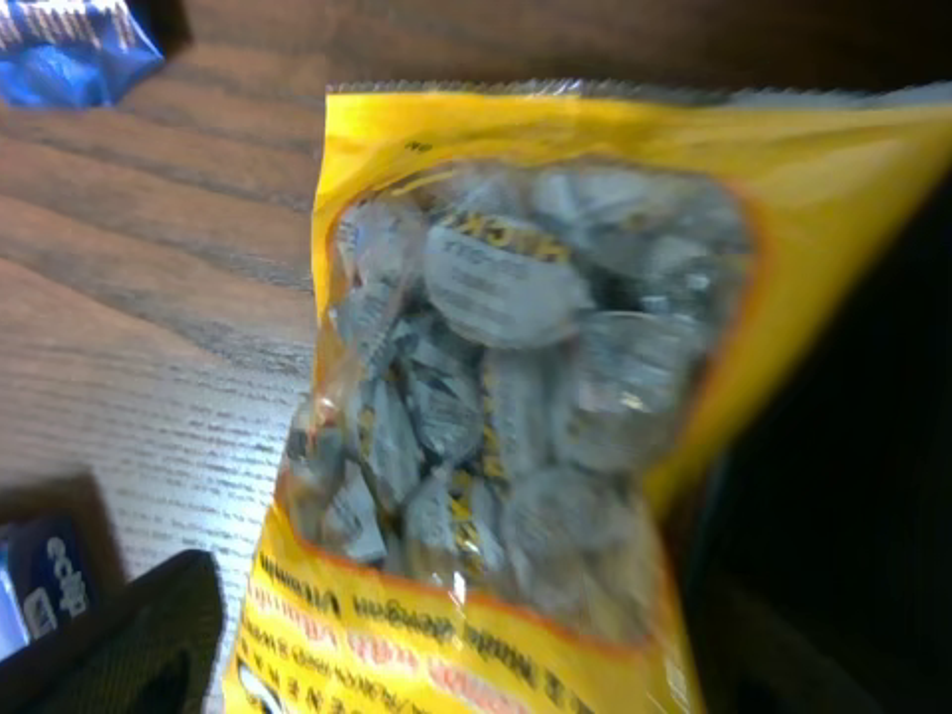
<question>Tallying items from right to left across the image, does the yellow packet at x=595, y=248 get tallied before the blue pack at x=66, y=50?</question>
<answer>yes</answer>
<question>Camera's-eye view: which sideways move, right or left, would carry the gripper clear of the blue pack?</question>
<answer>right</answer>
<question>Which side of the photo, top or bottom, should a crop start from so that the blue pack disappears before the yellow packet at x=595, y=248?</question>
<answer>top</answer>
